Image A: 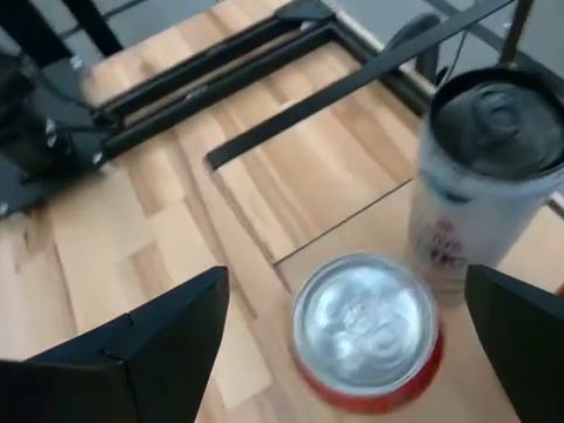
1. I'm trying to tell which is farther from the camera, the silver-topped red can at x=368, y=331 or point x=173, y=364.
The silver-topped red can at x=368, y=331.
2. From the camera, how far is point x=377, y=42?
~435mm.
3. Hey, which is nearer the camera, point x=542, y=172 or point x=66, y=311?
Point x=542, y=172.
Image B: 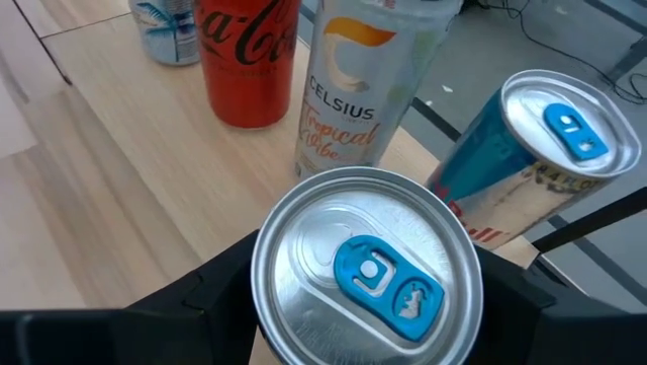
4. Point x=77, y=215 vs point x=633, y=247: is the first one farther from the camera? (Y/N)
N.
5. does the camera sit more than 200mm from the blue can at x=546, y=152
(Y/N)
N.
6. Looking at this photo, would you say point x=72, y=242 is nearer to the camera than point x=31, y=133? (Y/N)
Y.
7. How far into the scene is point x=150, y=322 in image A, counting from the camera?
~73mm.
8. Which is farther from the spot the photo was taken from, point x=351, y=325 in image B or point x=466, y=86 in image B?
Point x=466, y=86 in image B.
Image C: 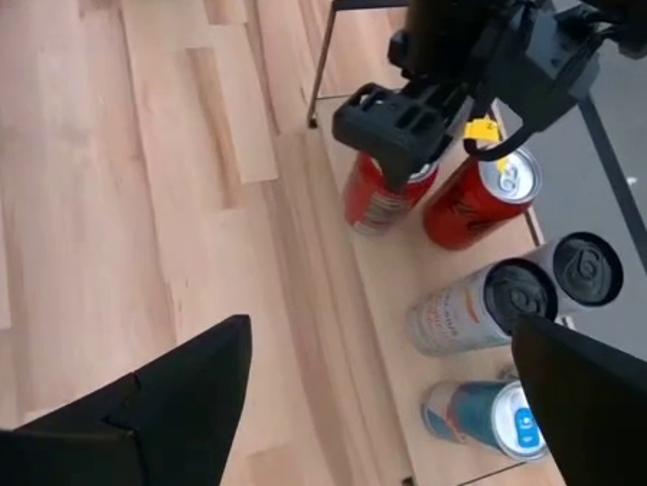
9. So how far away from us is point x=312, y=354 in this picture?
~471mm.
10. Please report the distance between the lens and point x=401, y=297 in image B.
~71mm.
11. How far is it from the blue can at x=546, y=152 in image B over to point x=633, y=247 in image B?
~1773mm.
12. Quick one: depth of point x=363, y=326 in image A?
~143mm.
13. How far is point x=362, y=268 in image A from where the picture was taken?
~154mm.
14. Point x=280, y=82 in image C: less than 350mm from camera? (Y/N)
N.
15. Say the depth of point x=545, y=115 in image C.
~264mm.
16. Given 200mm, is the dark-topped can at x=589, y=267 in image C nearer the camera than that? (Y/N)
N.
